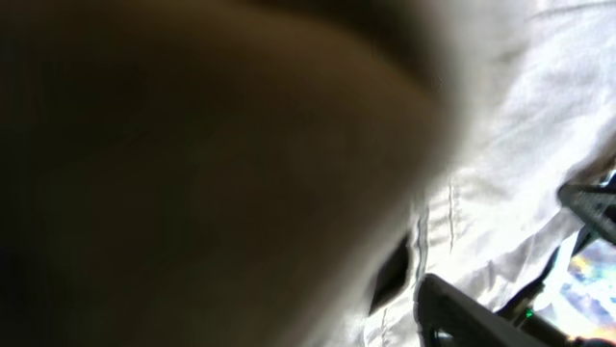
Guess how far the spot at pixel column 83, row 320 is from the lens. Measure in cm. 7.9 centimetres
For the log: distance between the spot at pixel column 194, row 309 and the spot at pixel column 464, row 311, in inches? 3.0 inches
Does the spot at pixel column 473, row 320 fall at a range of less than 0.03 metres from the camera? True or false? false
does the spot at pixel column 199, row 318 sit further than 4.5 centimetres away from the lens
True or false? true
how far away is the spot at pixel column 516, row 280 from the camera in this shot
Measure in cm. 29.6 centimetres
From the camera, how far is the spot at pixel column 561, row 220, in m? 0.303 metres
